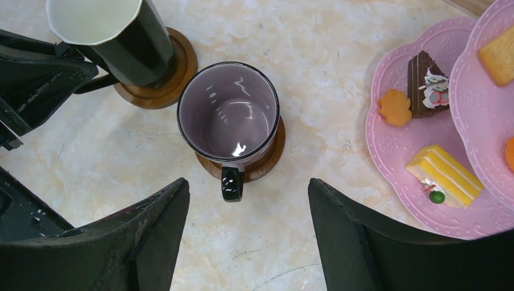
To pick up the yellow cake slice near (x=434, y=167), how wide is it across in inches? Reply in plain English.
The real-world width of the yellow cake slice near (x=434, y=167) is close to 1.5 inches.

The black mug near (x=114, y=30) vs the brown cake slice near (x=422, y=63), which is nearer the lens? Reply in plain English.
Of the two, the black mug near (x=114, y=30) and the brown cake slice near (x=422, y=63), the one nearest the camera is the black mug.

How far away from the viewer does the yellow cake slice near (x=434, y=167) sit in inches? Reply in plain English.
The depth of the yellow cake slice near (x=434, y=167) is 10.7 inches.

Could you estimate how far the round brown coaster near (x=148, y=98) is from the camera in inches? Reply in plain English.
Seen from the camera, the round brown coaster near (x=148, y=98) lies at a depth of 12.7 inches.

